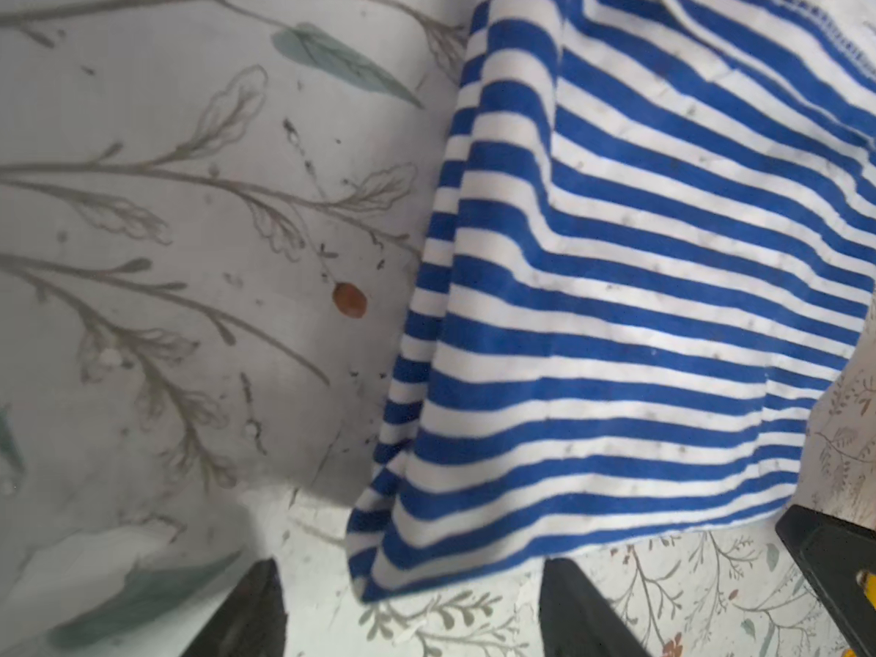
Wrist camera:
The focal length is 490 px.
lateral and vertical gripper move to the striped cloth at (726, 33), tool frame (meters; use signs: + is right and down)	[0.062, -0.089]
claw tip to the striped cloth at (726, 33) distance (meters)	0.121
